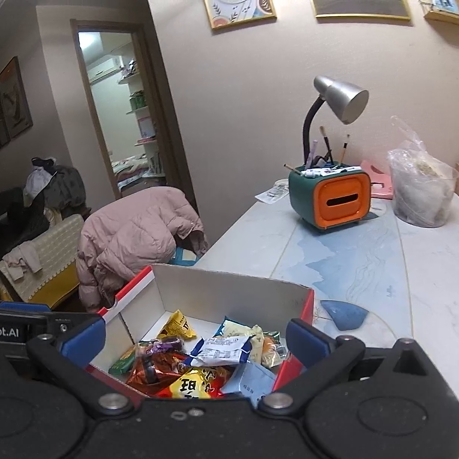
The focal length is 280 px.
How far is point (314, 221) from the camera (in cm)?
63.6
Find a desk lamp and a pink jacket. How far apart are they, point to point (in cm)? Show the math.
Desk lamp: pixel (337, 98), depth ≈ 64.6 cm
Pink jacket: pixel (135, 233), depth ≈ 109.1 cm
Offset across the image ≈ 75.2 cm
Depth offset = 109.1 - 64.6 = 44.5 cm
Total distance = sqrt(offset across the image^2 + depth offset^2) = sqrt(75.2^2 + 44.5^2) = 87.4 cm
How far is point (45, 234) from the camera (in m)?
1.671
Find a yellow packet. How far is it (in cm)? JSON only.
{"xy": [178, 326], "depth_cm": 45.0}
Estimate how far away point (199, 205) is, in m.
1.477
